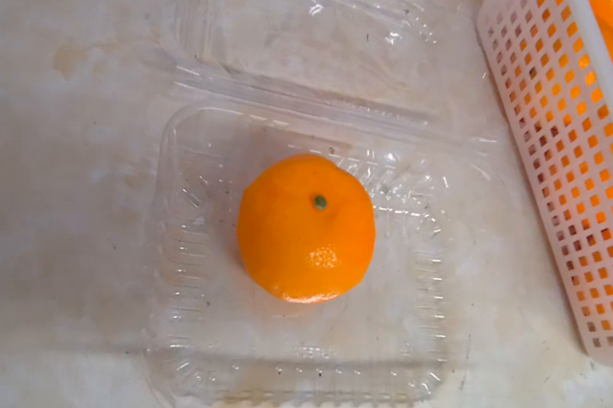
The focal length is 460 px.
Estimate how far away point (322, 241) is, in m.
0.22
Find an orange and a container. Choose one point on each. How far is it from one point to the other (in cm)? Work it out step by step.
Orange: at (306, 225), depth ≈ 21.9 cm
Container: at (301, 39), depth ≈ 31.2 cm
Difference across the image ≈ 12.7 cm
Depth difference = 31.2 − 21.9 = 9.3 cm
Straight-line distance = √(difference across the image² + depth difference²) = √(12.7² + 9.3²) = 15.7 cm
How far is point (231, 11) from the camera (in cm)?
29.8
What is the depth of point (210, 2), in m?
0.29
